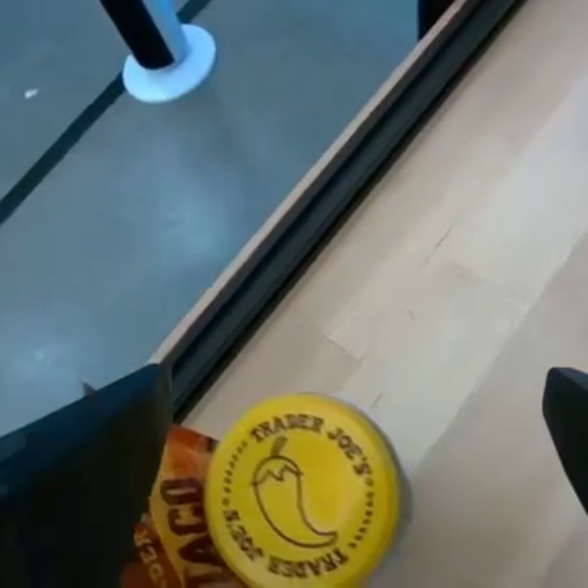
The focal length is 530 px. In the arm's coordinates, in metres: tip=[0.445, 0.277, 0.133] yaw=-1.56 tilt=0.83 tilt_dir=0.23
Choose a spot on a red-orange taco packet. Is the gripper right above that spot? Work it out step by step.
Red-orange taco packet: pixel (165, 526)
Spot straight below the gripper: (357, 413)
Gap right in the image ≈ -0.055 m
Gap up in the image ≈ -0.024 m
Image right, in the arm's axes = (cos(yaw), sin(yaw)) = (cos(-1.56), sin(-1.56)) = (0.011, -1.000)
Image up, in the arm's axes = (-sin(yaw), cos(yaw)) = (1.000, 0.011)
Move = gap right × image right + gap up × image up = -0.055 × (0.011, -1.000) + (-0.024) × (1.000, 0.011) = (-0.025, 0.055) m
Goal = tip + move = (0.445, 0.277) + (-0.025, 0.055) = (0.420, 0.332) m
Length of the move = √((-0.025)² + 0.055²) = 0.060 m
Lined up (within 0.02 m)? 0.060 ≥ 0.02, so no
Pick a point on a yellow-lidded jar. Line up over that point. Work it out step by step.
Yellow-lidded jar: pixel (298, 489)
Spot straight below the gripper: (357, 413)
Gap right in the image ≈ -0.015 m
Gap up in the image ≈ -0.017 m
Image right, in the arm's axes = (cos(yaw), sin(yaw)) = (cos(-1.56), sin(-1.56)) = (0.011, -1.000)
Image up, in the arm's axes = (-sin(yaw), cos(yaw)) = (1.000, 0.011)
Move = gap right × image right + gap up × image up = -0.015 × (0.011, -1.000) + (-0.017) × (1.000, 0.011) = (-0.017, 0.015) m
Goal = tip + move = (0.445, 0.277) + (-0.017, 0.015) = (0.428, 0.292) m
Length of the move = √((-0.017)² + 0.015²) = 0.023 m
Lined up to begin with (within 0.02 m)? 0.023 ≥ 0.02, so no
